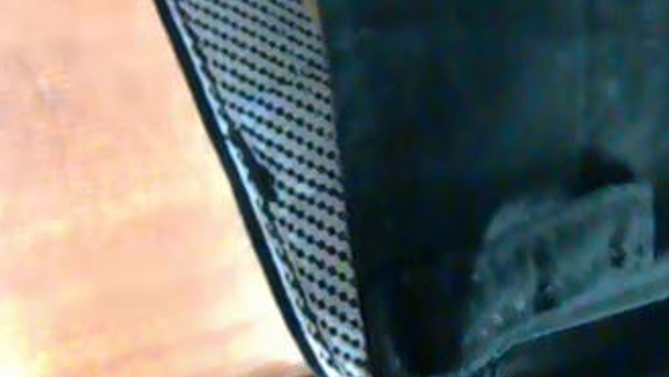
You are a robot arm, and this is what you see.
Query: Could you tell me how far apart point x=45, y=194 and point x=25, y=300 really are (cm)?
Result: 4.9
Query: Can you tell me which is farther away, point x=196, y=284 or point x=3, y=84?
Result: point x=196, y=284
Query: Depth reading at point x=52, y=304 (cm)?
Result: 25.4
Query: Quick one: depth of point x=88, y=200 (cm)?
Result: 22.9
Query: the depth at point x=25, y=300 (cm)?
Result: 24.9
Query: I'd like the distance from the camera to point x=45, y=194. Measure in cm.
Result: 22.2
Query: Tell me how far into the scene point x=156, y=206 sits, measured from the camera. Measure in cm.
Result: 23.9
